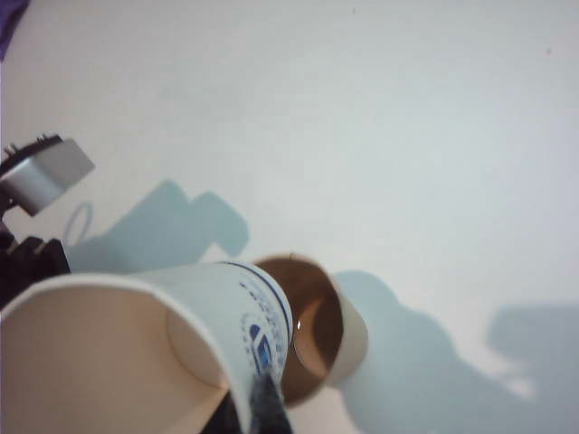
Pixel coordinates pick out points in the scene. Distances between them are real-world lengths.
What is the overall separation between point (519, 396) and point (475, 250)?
0.09m

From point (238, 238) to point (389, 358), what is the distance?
0.505 ft

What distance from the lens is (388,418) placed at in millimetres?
259

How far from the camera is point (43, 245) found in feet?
0.89

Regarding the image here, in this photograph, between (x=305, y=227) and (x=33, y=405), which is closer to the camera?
(x=33, y=405)

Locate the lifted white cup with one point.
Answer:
(137, 352)

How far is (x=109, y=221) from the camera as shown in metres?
0.42

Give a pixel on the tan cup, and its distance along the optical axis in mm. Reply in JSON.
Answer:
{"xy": [313, 330], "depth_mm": 288}

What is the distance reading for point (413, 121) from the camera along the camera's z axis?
0.32m

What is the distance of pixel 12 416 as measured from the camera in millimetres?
102

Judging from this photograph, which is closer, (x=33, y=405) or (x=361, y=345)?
(x=33, y=405)

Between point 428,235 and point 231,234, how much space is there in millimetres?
162

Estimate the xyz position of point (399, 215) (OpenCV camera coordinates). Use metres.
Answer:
(0.076, 0.000, 0.298)

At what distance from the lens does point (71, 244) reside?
16.91 inches

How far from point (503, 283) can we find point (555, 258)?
0.03m

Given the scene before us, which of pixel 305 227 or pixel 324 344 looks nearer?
pixel 324 344

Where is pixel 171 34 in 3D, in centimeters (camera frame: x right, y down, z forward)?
(-14.1, -20.8, 47.4)

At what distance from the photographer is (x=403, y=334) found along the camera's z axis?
271mm

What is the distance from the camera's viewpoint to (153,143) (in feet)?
1.41
